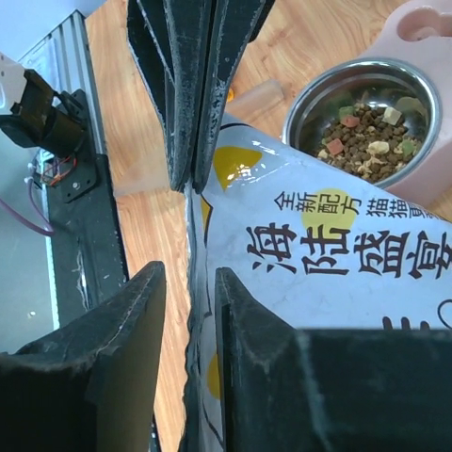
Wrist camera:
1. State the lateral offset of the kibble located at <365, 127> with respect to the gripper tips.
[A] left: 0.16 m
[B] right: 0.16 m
B
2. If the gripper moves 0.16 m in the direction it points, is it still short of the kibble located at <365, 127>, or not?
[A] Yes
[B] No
A
